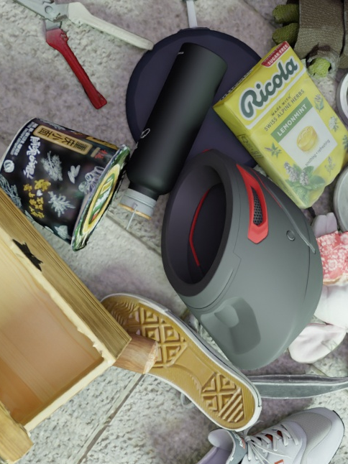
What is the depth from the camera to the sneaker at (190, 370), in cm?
82.2
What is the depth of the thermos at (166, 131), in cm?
79.4
